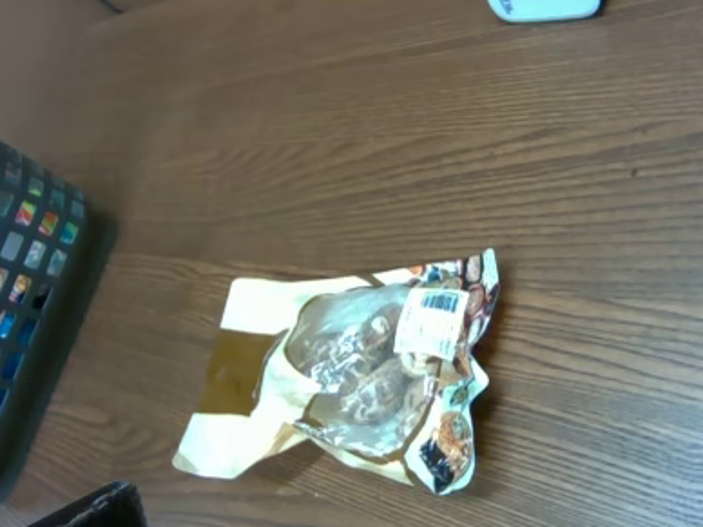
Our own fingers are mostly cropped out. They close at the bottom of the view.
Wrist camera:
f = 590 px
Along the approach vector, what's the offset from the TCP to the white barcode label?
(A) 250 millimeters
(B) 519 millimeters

A

